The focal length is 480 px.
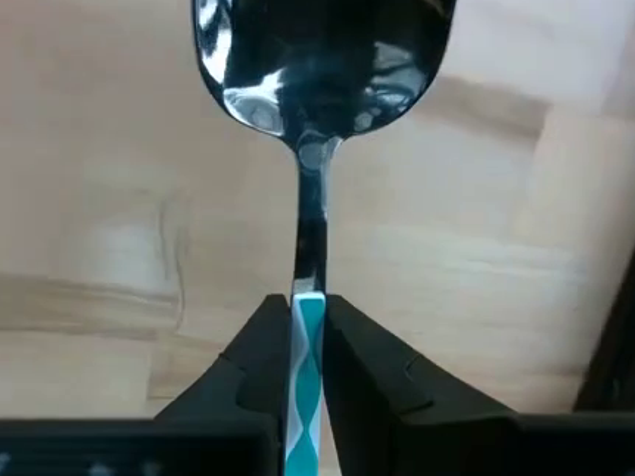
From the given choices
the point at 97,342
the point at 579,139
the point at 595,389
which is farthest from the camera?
the point at 595,389

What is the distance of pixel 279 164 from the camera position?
5.20 inches

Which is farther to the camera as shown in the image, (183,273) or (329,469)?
(329,469)

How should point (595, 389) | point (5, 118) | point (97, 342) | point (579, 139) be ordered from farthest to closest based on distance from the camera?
point (595, 389)
point (579, 139)
point (97, 342)
point (5, 118)

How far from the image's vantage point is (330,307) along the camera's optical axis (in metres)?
0.097

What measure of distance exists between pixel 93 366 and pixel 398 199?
0.102 meters

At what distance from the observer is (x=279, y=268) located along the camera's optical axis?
0.458ft

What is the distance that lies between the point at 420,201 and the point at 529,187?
3.5cm

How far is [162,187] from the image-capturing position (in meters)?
0.126

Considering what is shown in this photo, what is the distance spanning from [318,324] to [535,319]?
10.4cm

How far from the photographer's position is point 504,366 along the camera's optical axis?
0.550 feet

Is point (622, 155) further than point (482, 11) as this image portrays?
Yes

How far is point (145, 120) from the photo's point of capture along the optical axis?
12.0 centimetres

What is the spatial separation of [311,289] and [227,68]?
0.042 metres

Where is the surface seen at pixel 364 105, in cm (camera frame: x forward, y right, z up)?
(8.5, 0.8, 2.3)

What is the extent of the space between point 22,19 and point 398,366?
0.115 metres

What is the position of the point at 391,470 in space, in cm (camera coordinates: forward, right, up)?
(6.6, 1.0, -3.2)

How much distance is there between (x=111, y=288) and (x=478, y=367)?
0.120m

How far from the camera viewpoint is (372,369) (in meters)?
0.073

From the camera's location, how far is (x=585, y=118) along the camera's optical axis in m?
0.151

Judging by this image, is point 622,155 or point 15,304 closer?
point 15,304

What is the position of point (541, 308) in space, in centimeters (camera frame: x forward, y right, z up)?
(16.5, 7.3, -2.3)

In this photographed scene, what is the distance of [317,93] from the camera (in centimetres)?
8.2
